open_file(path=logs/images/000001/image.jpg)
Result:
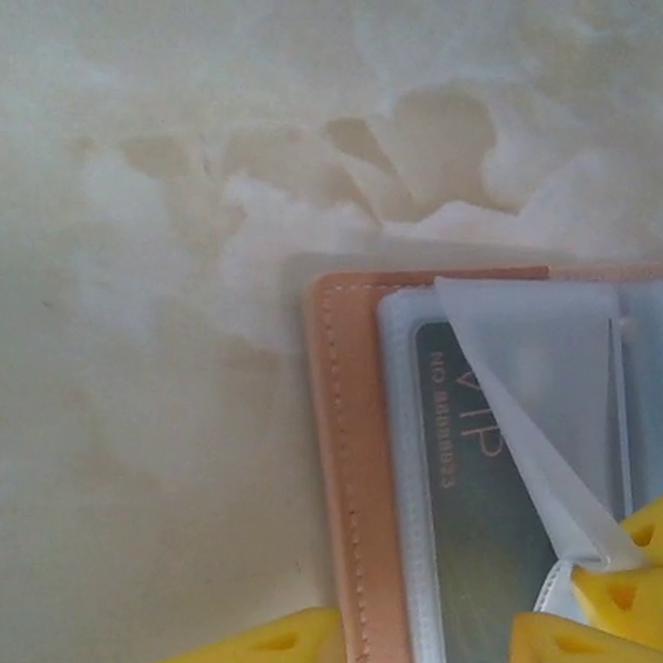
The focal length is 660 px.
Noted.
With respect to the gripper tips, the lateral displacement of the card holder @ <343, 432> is 0.016 m left.
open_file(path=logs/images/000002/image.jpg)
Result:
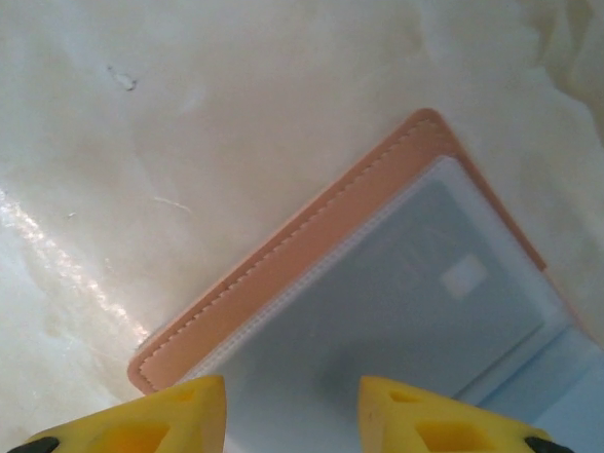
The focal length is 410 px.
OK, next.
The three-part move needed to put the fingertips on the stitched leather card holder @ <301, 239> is 0.002 m right, 0.029 m up and 0.023 m forward.
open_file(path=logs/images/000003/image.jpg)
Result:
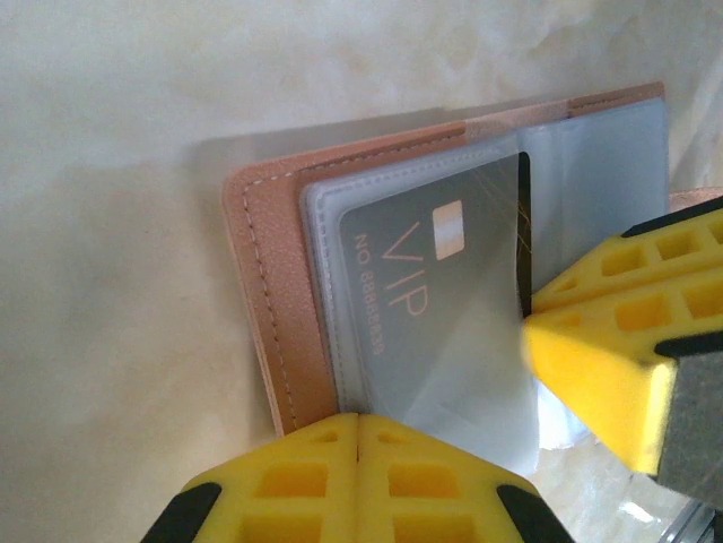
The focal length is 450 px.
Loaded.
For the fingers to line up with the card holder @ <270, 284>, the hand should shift 0.015 m left.
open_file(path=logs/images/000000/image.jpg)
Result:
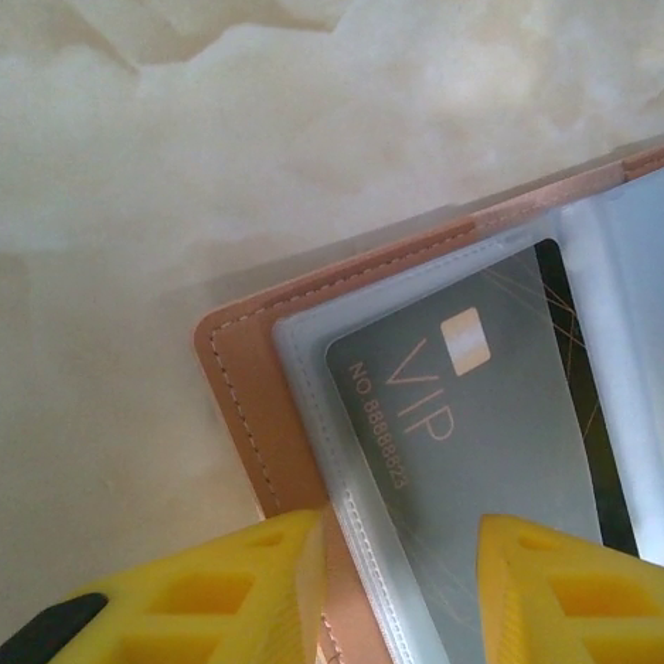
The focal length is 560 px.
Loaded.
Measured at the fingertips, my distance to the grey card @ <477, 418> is 0.027 m.
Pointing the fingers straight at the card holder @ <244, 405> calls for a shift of 0.026 m left and 0.021 m up.
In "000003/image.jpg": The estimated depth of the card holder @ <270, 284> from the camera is 0.077 m.
